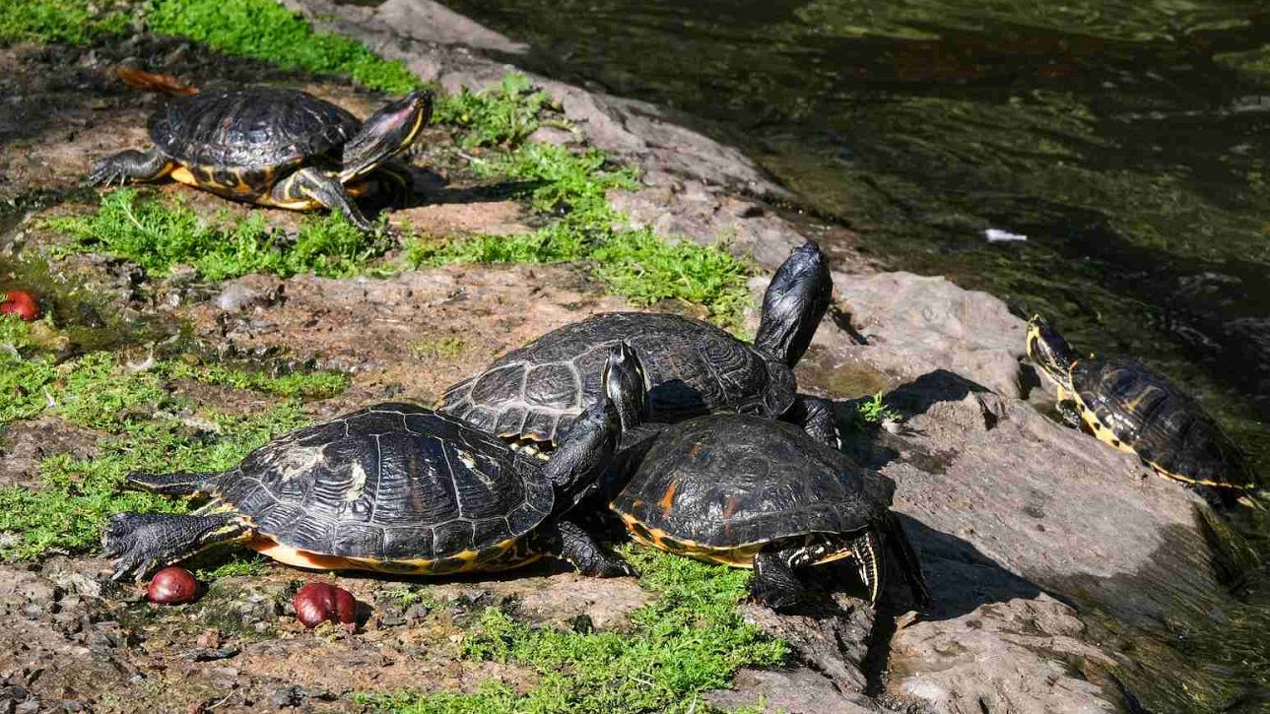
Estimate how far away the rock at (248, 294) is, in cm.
731.6
